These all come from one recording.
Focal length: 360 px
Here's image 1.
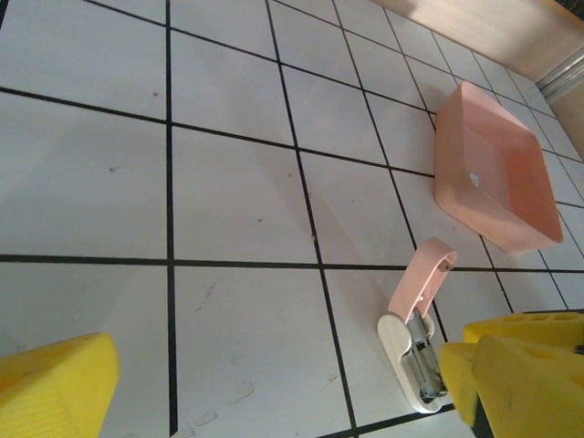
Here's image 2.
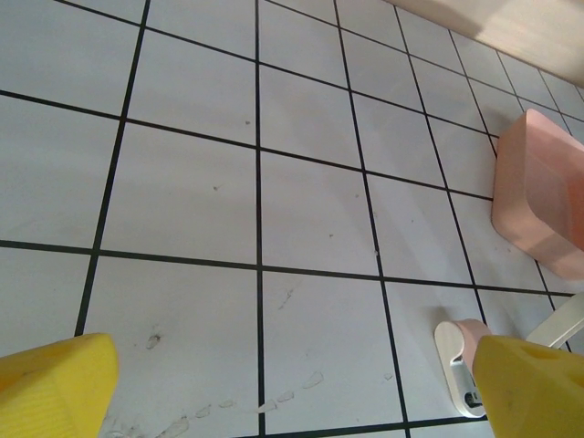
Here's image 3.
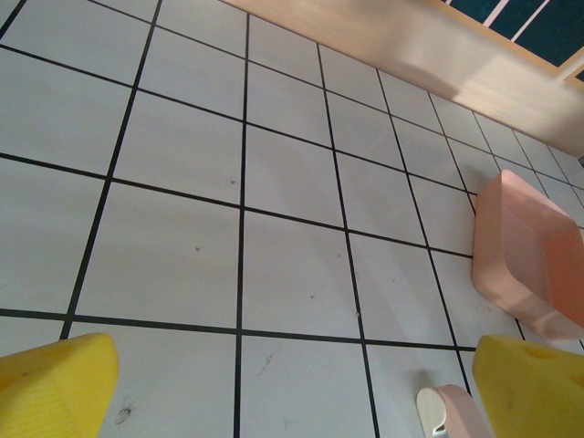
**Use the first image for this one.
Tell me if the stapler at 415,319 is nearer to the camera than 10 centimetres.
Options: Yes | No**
No

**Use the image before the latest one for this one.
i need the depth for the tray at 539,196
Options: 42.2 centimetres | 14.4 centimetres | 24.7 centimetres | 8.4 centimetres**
42.2 centimetres

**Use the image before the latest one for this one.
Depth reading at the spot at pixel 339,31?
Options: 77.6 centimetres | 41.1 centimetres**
41.1 centimetres

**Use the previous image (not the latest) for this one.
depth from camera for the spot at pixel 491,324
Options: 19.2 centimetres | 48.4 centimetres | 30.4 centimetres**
30.4 centimetres

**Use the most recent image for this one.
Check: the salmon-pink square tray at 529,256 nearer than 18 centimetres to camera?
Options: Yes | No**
No

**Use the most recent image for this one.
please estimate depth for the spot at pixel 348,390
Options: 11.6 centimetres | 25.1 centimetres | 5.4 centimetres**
25.1 centimetres

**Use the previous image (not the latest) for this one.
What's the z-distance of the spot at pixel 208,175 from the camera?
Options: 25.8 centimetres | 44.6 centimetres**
25.8 centimetres

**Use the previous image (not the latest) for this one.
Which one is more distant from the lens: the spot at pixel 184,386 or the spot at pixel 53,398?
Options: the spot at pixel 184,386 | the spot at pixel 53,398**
the spot at pixel 184,386

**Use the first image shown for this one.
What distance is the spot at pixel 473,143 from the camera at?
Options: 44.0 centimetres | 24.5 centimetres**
44.0 centimetres

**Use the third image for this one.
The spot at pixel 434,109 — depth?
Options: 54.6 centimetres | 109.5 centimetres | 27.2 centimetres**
54.6 centimetres

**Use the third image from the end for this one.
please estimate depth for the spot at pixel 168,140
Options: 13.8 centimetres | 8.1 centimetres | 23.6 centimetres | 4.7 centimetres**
23.6 centimetres

